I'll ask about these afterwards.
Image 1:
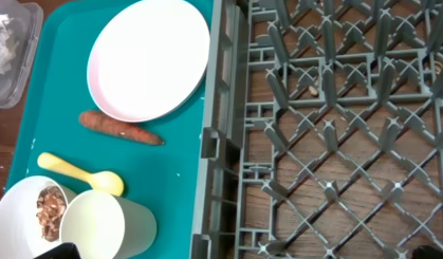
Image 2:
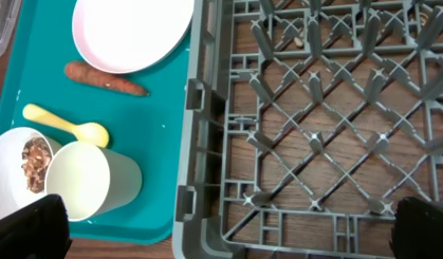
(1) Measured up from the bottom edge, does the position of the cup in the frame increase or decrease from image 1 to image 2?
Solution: increase
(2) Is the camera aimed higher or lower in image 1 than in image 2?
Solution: higher
